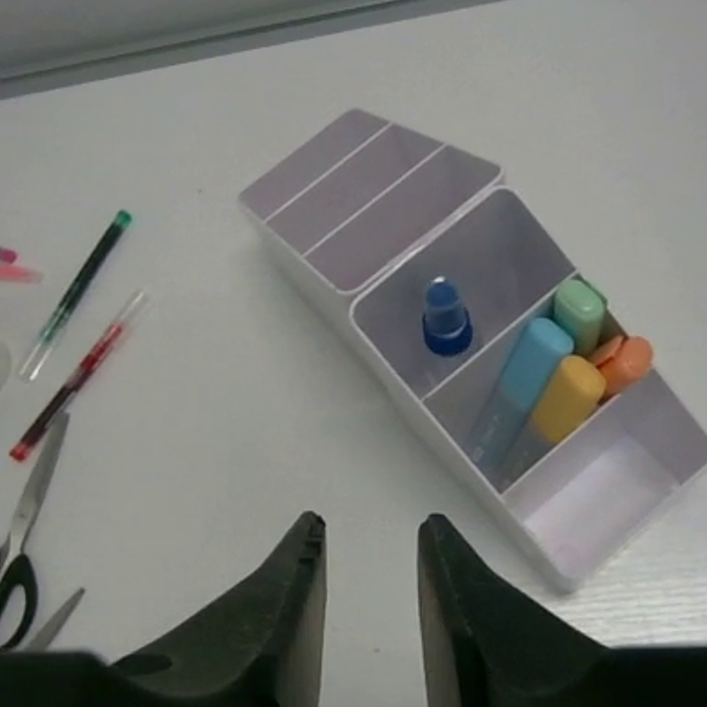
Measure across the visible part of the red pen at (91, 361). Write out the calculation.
Real size ≈ 14.1 cm
Edge pixels: (15, 459), (145, 293)
Size in pixels = √((145 − 15)² + (459 − 293)²) = 211 px
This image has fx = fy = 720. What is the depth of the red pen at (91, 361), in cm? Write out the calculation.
Depth = focal length × real size ÷ size in pixels = 720 × 14.1 ÷ 211 = 48.1 cm
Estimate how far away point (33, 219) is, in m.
0.543
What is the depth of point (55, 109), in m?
0.579
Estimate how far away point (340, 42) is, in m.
0.546
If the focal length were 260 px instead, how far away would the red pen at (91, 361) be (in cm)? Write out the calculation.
Depth = focal length × real size ÷ size in pixels = 260 × 14.1 ÷ 211 = 17.4 cm
